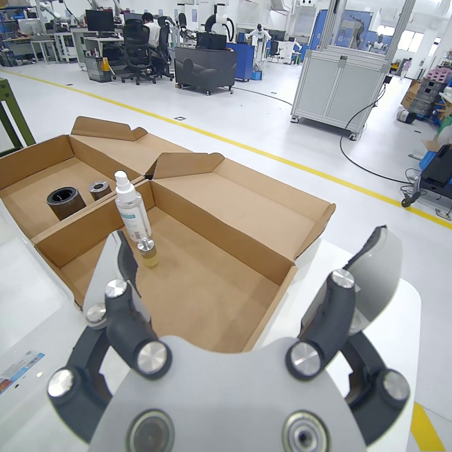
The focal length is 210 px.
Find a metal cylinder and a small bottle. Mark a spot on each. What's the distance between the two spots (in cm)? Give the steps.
Metal cylinder: pixel (65, 201), depth ≈ 34.4 cm
Small bottle: pixel (130, 204), depth ≈ 32.1 cm
Difference in the image plane ≈ 13.0 cm
Depth difference = 34.4 - 32.1 = 2.3 cm
Straight-line distance = sqrt(difference in the image plane^2 + depth difference^2) = sqrt(13.0^2 + 2.3^2) = 13.2 cm
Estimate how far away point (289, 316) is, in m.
0.314
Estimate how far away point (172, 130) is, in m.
2.225
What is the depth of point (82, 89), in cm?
316.6
